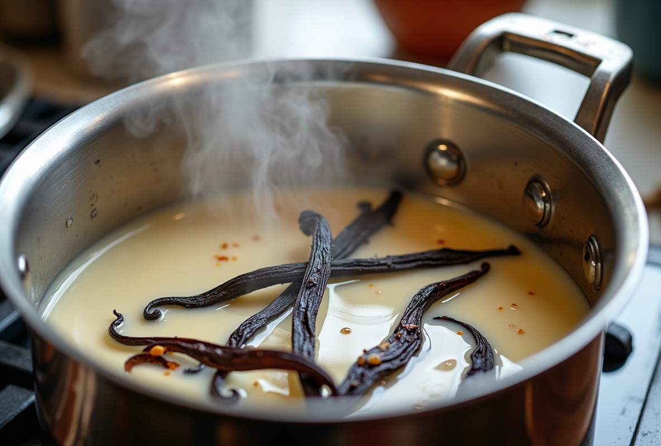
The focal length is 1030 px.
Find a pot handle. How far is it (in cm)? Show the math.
Pixel: (556, 51)
Edge pixels: (474, 31), (626, 83)
Size in pixels = √((626 − 474)² + (83 − 31)²) = 161 px
Actual size ≈ 6.7 cm
Distance = focal length × actual size ÷ size in pixels = 1030 × 6.7 ÷ 161 = 42.9 cm
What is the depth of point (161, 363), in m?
0.370
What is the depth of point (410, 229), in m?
0.461
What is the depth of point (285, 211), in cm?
47.1
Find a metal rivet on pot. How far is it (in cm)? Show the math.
Pixel: (592, 261)
Edge pixels: (590, 236), (595, 287)
Size in pixels = √((595 − 590)² + (287 − 236)²) = 51 px
Actual size ≈ 2.0 cm
Distance = focal length × actual size ÷ size in pixels = 1030 × 2.0 ÷ 51 = 40.4 cm
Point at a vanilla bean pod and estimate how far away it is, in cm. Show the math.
Pixel: (336, 270)
Edge pixels: (145, 306), (513, 246)
Size in pixels = √((513 − 145)² + (306 − 246)²) = 373 px
Actual size ≈ 14.9 cm
Distance = focal length × actual size ÷ size in pixels = 1030 × 14.9 ÷ 373 = 41.1 cm
